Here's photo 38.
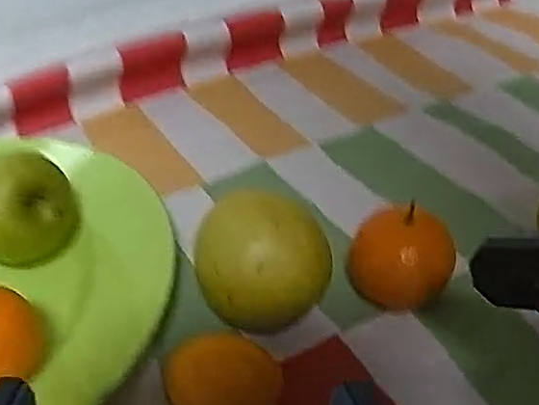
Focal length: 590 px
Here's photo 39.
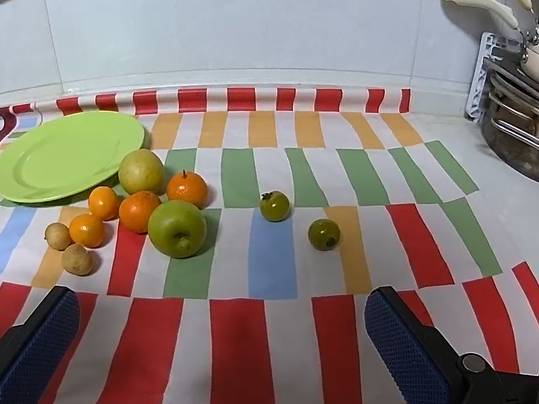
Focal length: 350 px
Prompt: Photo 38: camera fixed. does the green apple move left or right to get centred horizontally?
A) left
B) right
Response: B)

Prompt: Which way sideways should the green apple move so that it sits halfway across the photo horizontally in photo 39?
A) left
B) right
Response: B)

